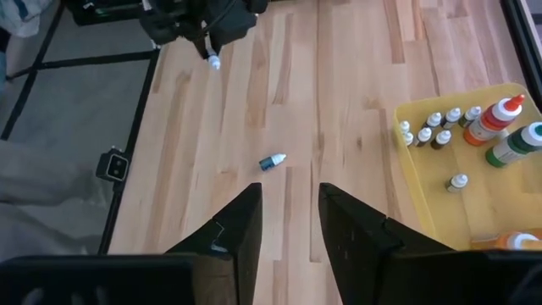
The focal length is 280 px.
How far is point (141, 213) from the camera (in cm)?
51.3
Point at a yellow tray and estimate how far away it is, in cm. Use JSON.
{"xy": [495, 207], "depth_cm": 40.4}
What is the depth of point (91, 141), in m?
1.70
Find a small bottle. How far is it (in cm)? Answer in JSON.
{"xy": [441, 140], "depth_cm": 42.3}
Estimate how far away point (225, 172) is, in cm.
51.1
